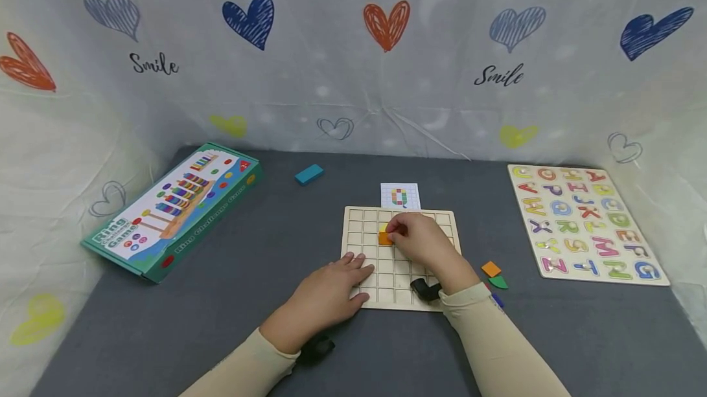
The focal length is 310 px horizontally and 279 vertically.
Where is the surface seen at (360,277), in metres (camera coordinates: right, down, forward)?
(0.011, 0.141, 0.495)

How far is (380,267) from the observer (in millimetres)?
552

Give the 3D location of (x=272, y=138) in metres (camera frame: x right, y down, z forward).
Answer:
(-0.186, -0.153, 0.710)

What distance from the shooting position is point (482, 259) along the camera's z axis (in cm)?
56.4

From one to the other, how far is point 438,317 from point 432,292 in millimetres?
47

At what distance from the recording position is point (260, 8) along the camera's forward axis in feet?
1.512

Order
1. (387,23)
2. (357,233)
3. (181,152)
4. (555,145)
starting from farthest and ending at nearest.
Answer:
1. (181,152)
2. (555,145)
3. (357,233)
4. (387,23)

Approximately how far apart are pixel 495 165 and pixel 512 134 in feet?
0.299

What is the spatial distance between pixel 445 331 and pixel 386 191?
1.030 feet

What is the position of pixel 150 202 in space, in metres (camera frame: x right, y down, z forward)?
(-0.382, 0.008, 0.579)

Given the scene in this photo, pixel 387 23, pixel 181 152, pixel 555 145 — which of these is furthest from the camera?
pixel 181 152

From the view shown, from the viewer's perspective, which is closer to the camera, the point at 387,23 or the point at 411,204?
the point at 387,23

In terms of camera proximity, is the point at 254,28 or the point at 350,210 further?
the point at 350,210

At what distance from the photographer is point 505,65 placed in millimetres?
530

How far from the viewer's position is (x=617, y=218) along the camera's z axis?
0.609m

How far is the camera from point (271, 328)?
398 mm

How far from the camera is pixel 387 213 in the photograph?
62.9 centimetres

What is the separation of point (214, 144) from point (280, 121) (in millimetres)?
154

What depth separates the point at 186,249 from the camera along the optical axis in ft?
1.873

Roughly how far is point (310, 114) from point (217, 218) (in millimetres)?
303

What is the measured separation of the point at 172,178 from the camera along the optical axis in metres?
0.613

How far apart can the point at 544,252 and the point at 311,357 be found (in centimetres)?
45.7

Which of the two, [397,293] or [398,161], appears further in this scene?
[398,161]
